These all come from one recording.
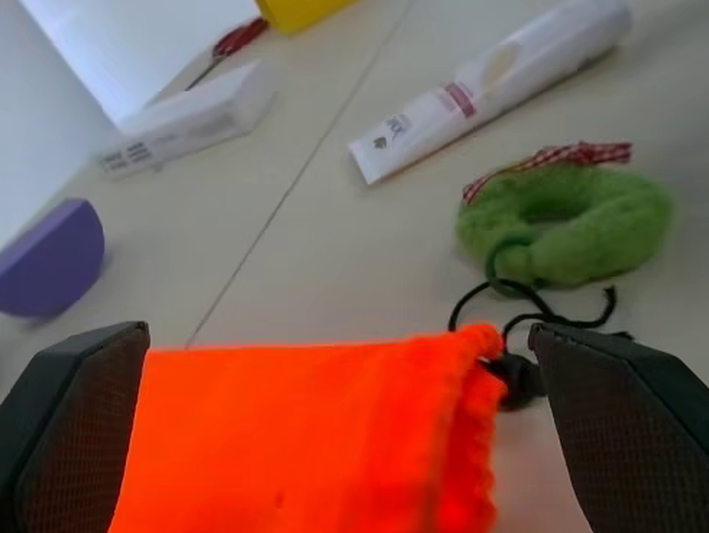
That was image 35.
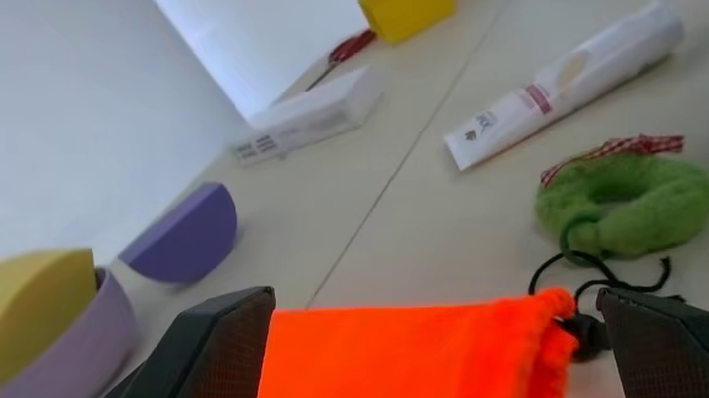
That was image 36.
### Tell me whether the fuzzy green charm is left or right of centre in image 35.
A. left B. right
B

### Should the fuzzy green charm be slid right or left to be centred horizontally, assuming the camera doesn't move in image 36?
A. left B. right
A

